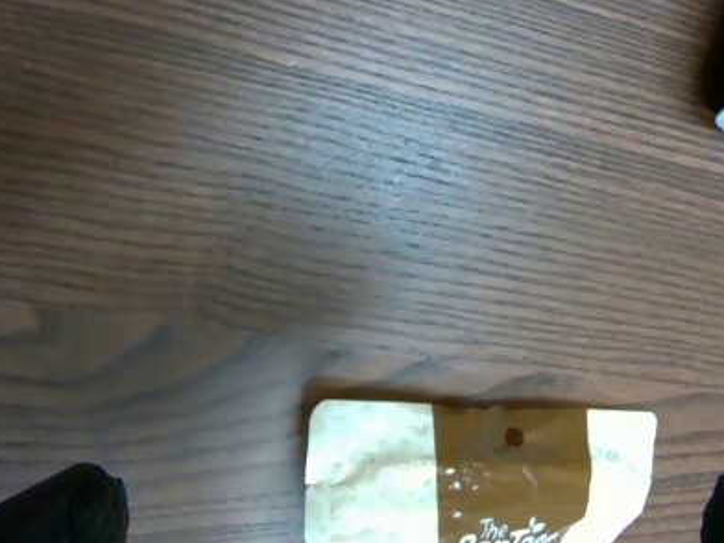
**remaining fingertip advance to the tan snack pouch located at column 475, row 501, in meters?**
0.082 m

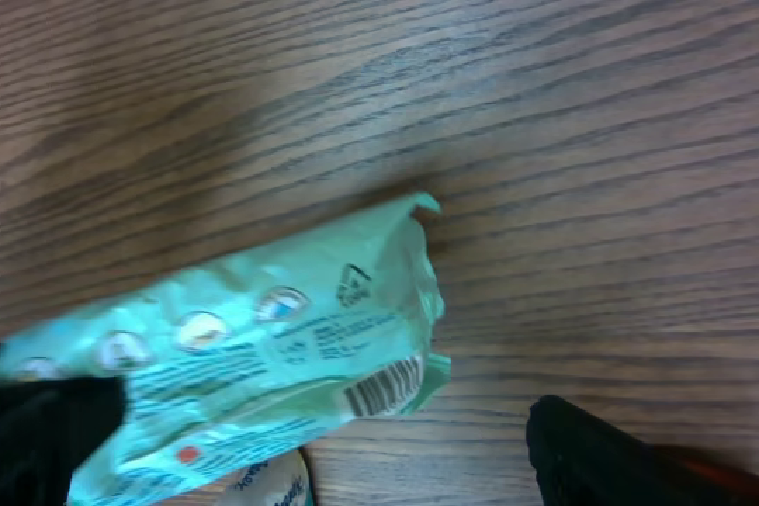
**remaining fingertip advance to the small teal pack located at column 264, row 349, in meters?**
0.020 m

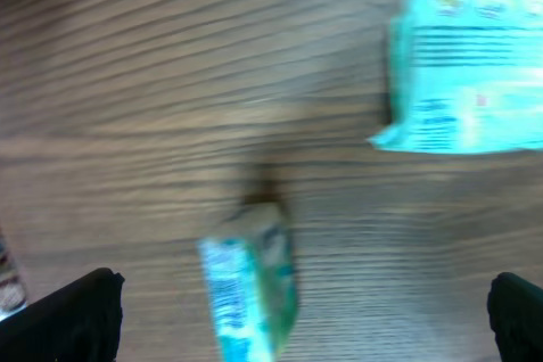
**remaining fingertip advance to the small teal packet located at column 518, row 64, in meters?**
0.095 m

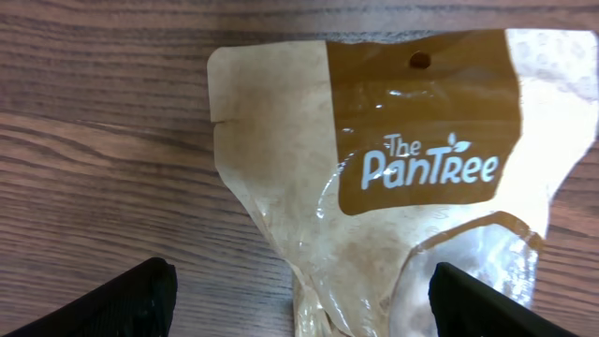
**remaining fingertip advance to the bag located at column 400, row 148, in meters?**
0.018 m

